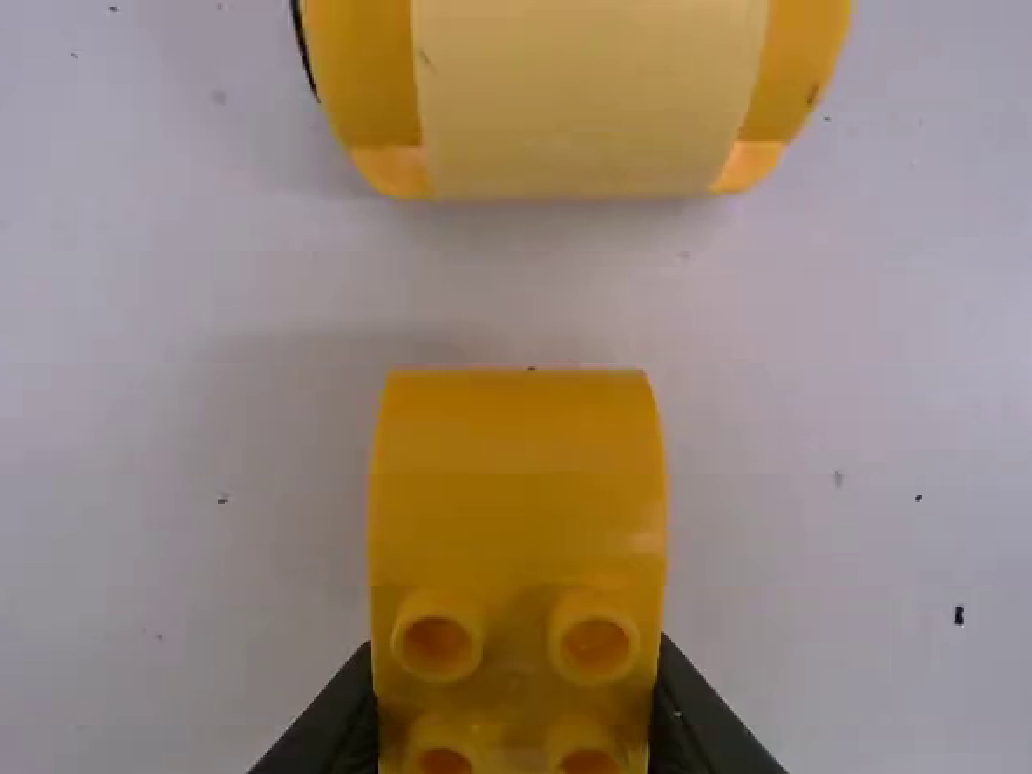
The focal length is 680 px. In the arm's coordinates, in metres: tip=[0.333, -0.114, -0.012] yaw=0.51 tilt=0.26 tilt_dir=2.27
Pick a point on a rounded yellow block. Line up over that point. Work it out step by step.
Rounded yellow block: at (452, 96)
Going straight down, the gripper lands at: (515, 671)
Gap right in the picture ≈ -0.005 m
Gap up in the picture ≈ 0.071 m
Picture right, in the arm's axes = (cos(yaw), sin(yaw)) = (cos(0.51), sin(0.51)) = (0.873, 0.488)
Picture up, in the arm's axes = (-sin(yaw), cos(yaw)) = (-0.488, 0.873)
Move = gap right × picture right + gap up × picture up = -0.005 × (0.873, 0.488) + 0.071 × (-0.488, 0.873) = (-0.039, 0.060) m
New position = tip + move = (0.333, -0.114) + (-0.039, 0.060) = (0.294, -0.054) m
Length of the move = √((-0.039)² + 0.060²) = 0.072 m
Lined up already (within 0.02 m)? 0.072 ≥ 0.02, so no
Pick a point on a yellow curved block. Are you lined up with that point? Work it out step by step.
Yellow curved block: at (518, 483)
Going straight down, the gripper lands at: (515, 671)
Gap right in the picture ≈ 0.001 m
Gap up in the picture ≈ 0.031 m
Picture right, in the arm's axes = (cos(yaw), sin(yaw)) = (cos(0.51), sin(0.51)) = (0.873, 0.488)
Picture up, in the arm's axes = (-sin(yaw), cos(yaw)) = (-0.488, 0.873)
Move = gap right × picture right + gap up × picture up = 0.001 × (0.873, 0.488) + 0.031 × (-0.488, 0.873) = (-0.014, 0.028) m
New position = tip + move = (0.333, -0.114) + (-0.014, 0.028) = (0.319, -0.086) m
Length of the move = √((-0.014)² + 0.028²) = 0.031 m
Lined up (within 0.02 m)? 0.031 ≥ 0.02, so no
